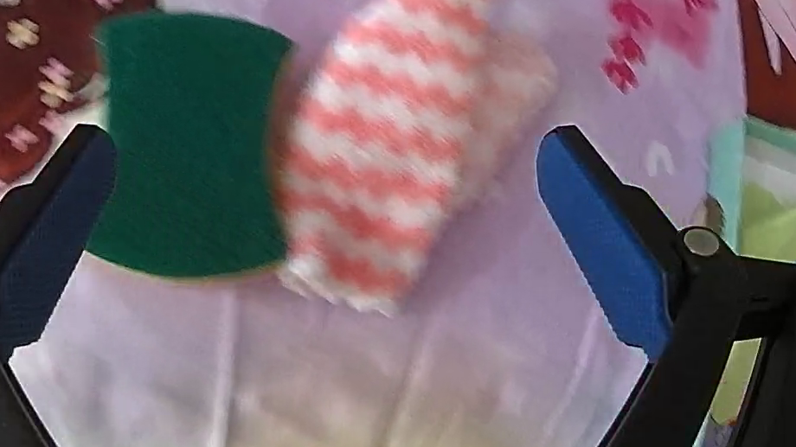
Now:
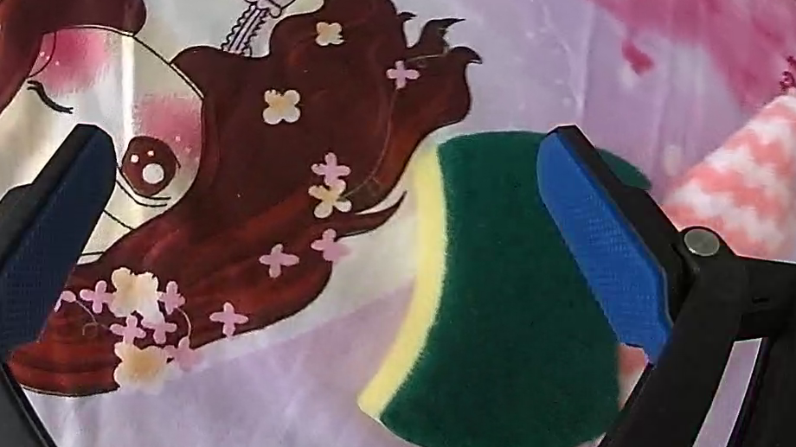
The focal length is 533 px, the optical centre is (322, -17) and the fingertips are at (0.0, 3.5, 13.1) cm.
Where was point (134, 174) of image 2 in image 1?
out of view
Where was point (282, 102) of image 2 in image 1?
[22, 30]
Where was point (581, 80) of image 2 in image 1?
out of view
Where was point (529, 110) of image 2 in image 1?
[210, 8]
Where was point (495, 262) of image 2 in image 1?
[140, 106]
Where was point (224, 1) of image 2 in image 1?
out of view
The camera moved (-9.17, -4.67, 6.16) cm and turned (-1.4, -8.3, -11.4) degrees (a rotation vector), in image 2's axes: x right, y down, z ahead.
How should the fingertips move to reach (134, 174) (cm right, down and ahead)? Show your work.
Same point in image 1: out of view, so can't triangulate
Depth ≈ 15.0 cm
Right of the camera ≈ -5.8 cm
Down from the camera ≈ 5.9 cm
From the fingertips = (right, down, depth) - fingertips = (-5.8, 5.9, 15.0) - (0.0, 3.5, 13.1) = (-5.8, 2.4, 1.9) cm
Between the fingers? no
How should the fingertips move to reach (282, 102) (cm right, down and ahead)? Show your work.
Same point in image 1: (22, 30)
Lens distortion: too large to triangulate
Depth ≈ 17.0 cm
Right of the camera = (x - centre x) × depth / focal length = (282 - 322) × 17.0 / 533 = -1.3 cm
Down from the camera = (y - centre y) × depth / focal length = (102 - (-17)) × 17.0 / 533 = 3.8 cm
From the fingertips = (right, down, depth) - fingertips = (-1.3, 3.8, 17.0) - (0.0, 3.5, 13.1) = (-1.3, 0.3, 3.9) cm
Between the fingers? no
